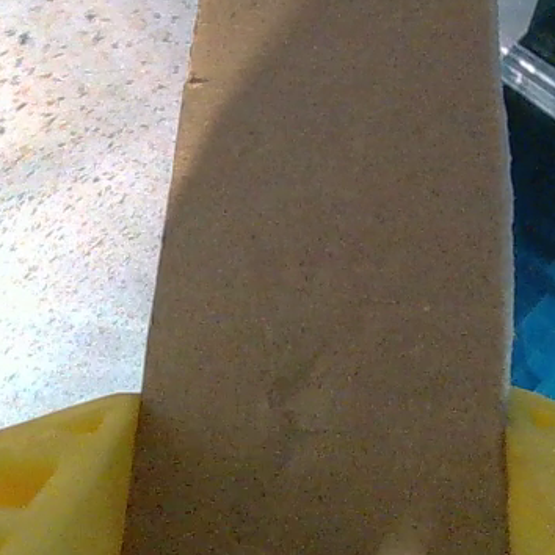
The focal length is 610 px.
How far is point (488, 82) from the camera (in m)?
0.091
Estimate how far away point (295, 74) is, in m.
0.098
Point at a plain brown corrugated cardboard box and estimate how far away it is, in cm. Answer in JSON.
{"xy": [320, 436], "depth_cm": 7.9}
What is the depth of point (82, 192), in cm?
28.9
